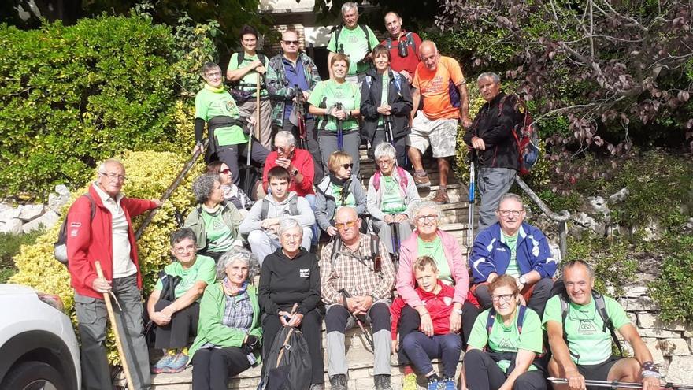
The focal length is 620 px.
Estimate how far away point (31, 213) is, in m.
8.01
